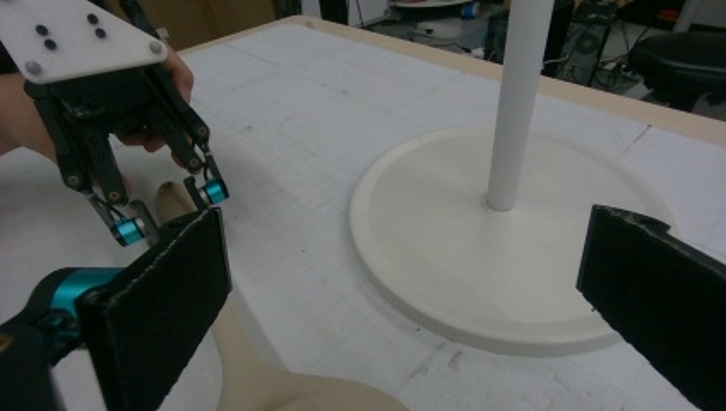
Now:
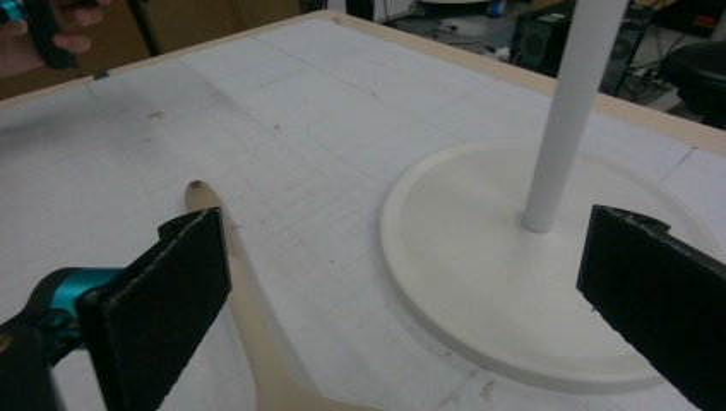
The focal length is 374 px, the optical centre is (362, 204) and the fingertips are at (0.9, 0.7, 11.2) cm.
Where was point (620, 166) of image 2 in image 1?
[581, 146]
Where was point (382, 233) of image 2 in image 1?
[352, 221]
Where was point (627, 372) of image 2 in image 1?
[586, 332]
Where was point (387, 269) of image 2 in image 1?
[357, 254]
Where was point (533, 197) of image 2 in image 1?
[494, 177]
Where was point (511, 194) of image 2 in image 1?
[475, 177]
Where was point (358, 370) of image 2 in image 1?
[330, 351]
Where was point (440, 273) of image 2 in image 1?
[409, 254]
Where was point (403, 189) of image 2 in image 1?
[372, 177]
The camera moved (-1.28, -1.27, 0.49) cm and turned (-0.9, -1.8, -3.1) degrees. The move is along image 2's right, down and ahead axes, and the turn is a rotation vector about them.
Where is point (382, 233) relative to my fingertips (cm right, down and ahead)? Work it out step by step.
In image 1: (352, 221)
Lens distortion: small
With the camera's turn undone = (352, 221) rotated by (0.9, 1.8, 3.1) degrees = (363, 215)
Disparity in x = 363 - 382 = -19 px
Pixels from centre = 363 - 362 = 1 px
Depth = (focal length * move right - pixels from centre * move ahead) / disparity = (374 * (-1.28) - 1 * 0.49) / (-19) = (-478.72 - 0.49) / (-19) = -479.21 / (-19) = 25.2 cm
Right of the camera = (x - centre x) * depth / focal length = (382 - 362) * 25.2 / 374 = 1.3 cm
Down from the camera = (y - centre y) * depth / focal length = (233 - 204) * 25.2 / 374 = 2.0 cm
Offset = (right, down, depth) - fingertips = (1.3, 2.0, 25.2) - (0.9, 0.7, 11.2) = (0.4, 1.3, 14.0) cm
Is that point where the fingertips would close? no
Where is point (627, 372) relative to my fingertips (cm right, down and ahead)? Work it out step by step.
In image 1: (586, 332)
Lens distortion: small
With the camera's turn undone = (586, 332) rotated by (0.9, 1.8, 3.1) degrees = (594, 340)
Disparity in x = 594 - 627 = -33 px
Pixels from centre = 594 - 362 = 232 px
Depth = (focal length * move right - pixels from centre * move ahead) / disparity = (374 * (-1.28) - 232 * 0.49) / (-33) = (-478.72 - 113.68) / (-33) = -592.4 / (-33) = 18.0 cm
Right of the camera ~ 12.9 cm
Down from the camera ~ 8.2 cm
Offset = (right, down, depth) - fingertips = (12.9, 8.2, 18.0) - (0.9, 0.7, 11.2) = (12.0, 7.5, 6.8) cm
Is that point where the fingertips would close? no
